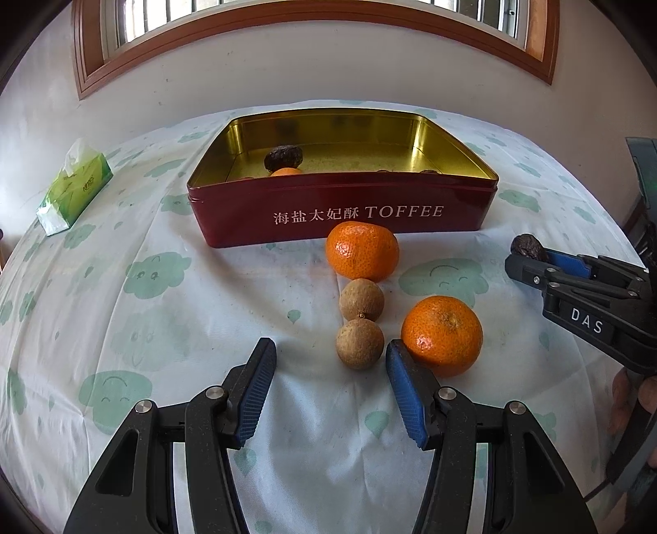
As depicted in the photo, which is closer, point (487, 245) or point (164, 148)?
point (487, 245)

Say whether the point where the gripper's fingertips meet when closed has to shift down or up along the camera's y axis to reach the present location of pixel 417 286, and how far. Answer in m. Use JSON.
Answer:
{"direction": "up", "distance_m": 0.029}

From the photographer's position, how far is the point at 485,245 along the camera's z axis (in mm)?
181

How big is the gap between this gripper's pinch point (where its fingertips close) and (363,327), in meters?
0.03

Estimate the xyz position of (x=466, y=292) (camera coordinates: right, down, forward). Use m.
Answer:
(0.091, 0.009, 0.151)

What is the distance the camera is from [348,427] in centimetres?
10.2

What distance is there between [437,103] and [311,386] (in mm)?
755

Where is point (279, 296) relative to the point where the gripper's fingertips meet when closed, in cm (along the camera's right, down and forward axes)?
(-3.0, -2.4, 1.7)

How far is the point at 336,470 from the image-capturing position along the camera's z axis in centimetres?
8.8

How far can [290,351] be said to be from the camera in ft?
0.41

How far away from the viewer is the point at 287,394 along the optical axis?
0.11 meters

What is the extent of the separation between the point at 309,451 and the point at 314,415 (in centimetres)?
1.8

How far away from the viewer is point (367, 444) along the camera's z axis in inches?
3.78

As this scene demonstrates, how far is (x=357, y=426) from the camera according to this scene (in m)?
0.10

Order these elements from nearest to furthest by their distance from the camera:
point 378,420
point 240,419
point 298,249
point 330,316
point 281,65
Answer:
1. point 240,419
2. point 378,420
3. point 330,316
4. point 298,249
5. point 281,65

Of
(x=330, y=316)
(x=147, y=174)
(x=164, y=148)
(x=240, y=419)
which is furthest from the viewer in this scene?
(x=164, y=148)

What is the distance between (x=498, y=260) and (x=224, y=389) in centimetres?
20.2

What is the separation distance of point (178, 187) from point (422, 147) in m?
0.30

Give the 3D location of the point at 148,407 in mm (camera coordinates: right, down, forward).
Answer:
(-61, 44, 61)

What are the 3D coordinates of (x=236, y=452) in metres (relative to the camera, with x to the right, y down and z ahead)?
(-0.043, 0.081, 0.091)

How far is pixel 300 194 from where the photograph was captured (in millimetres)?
150

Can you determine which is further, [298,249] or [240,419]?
[298,249]

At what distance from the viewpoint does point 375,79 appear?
0.50 meters

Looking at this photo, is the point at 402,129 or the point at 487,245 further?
the point at 402,129

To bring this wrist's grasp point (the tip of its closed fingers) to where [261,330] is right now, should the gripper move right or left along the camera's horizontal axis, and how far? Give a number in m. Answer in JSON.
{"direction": "left", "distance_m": 0.038}

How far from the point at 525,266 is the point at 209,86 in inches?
29.48

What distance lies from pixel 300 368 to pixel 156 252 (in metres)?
0.15
